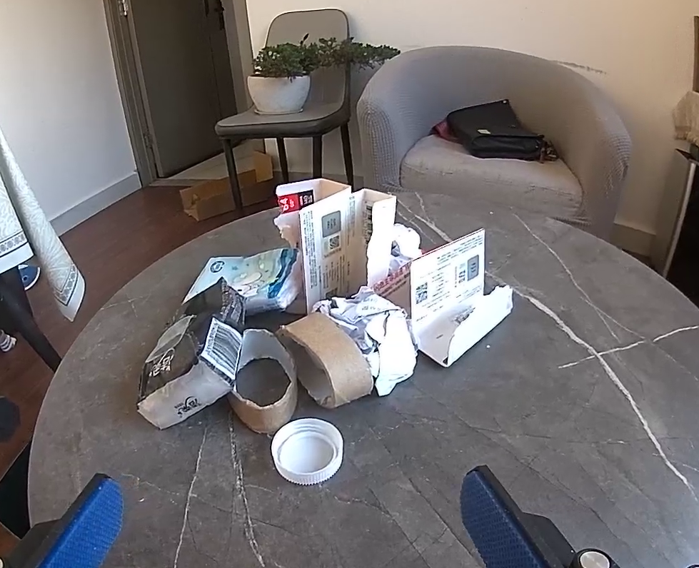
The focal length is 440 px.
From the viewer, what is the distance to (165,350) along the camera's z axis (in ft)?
0.623

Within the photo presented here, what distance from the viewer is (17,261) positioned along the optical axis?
0.565 meters

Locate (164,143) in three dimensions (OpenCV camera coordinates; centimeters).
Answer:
(-105.4, -86.8, 234.0)

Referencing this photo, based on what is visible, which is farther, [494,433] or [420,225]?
[420,225]

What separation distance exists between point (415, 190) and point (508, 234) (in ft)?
2.533

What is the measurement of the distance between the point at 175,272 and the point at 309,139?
1634 mm

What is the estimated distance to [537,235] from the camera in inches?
14.87

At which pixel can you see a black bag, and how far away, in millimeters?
(494, 128), 1220 millimeters

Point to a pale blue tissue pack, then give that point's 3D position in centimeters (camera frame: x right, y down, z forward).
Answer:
(252, 282), at (-6.1, -0.1, 27.3)

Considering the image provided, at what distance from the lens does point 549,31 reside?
1.263 metres

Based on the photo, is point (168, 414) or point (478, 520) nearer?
point (478, 520)

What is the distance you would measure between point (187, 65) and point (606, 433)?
281.5 cm

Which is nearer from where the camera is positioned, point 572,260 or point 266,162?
point 572,260

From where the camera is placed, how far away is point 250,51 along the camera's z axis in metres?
1.696

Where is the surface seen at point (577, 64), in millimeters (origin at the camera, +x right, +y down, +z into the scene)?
(836, -810, 1282)

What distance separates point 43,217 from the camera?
0.609m

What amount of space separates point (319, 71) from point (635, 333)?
152.8 cm

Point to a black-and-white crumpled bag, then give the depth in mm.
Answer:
(186, 366), 176 mm

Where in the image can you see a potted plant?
[290, 74]

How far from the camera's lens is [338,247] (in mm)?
266

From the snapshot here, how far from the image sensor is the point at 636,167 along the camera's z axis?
53.72 inches
